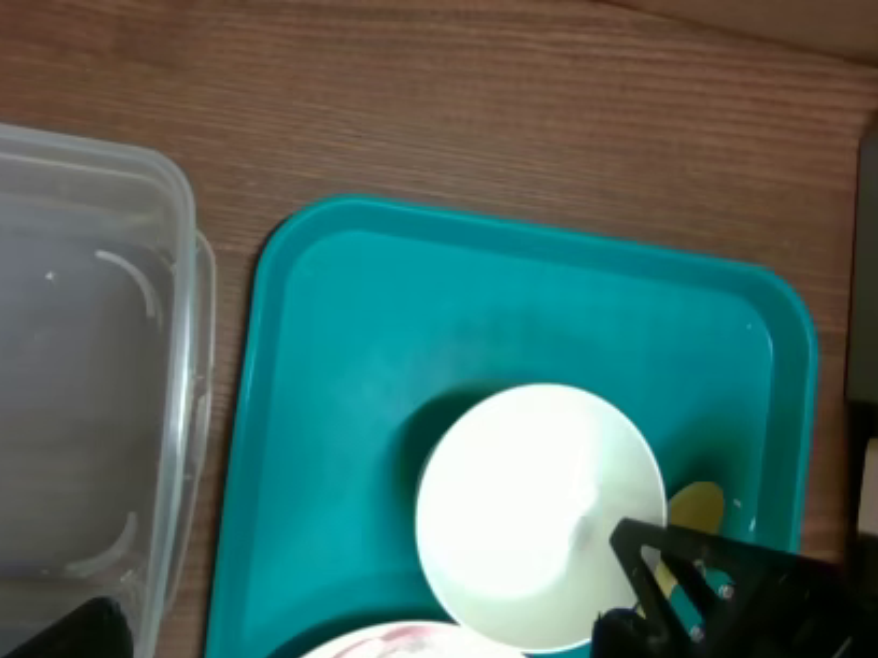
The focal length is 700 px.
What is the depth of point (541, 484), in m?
0.345
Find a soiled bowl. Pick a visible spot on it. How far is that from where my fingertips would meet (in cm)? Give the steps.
Where the fingertips would meet: at (356, 635), depth ≈ 9.5 cm
Soiled bowl: at (541, 471), depth ≈ 34.5 cm
Forward = object depth − fingertip depth = 34.5 − 9.5 = 25.0 cm
Right of the fingertips ≈ 8.8 cm
Down from the fingertips ≈ 0.8 cm
Distance = √(forward² + right² + down²) = √(25.0² + 8.8² + 0.8²) = 26.5 cm
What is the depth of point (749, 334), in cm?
38.6
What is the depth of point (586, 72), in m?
0.372
